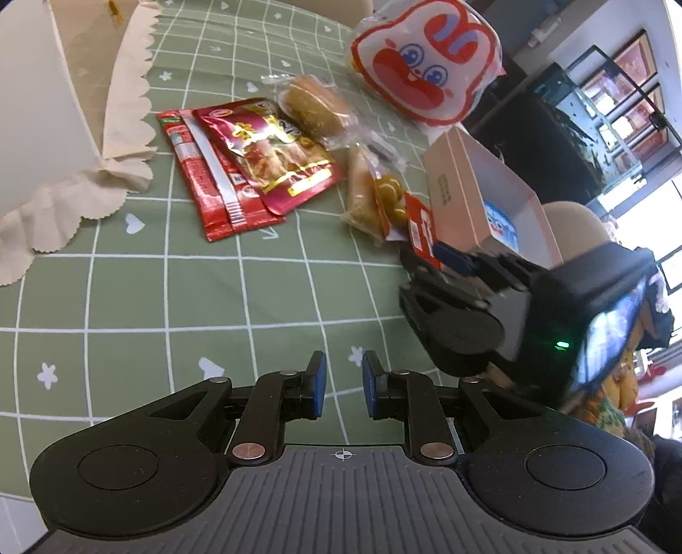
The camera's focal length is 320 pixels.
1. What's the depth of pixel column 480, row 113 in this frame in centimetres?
200.0
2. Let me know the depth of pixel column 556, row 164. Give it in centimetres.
163.9
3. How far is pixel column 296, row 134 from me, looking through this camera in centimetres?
26.7
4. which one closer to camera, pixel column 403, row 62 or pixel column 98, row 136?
pixel column 98, row 136
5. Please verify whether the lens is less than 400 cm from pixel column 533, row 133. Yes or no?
yes
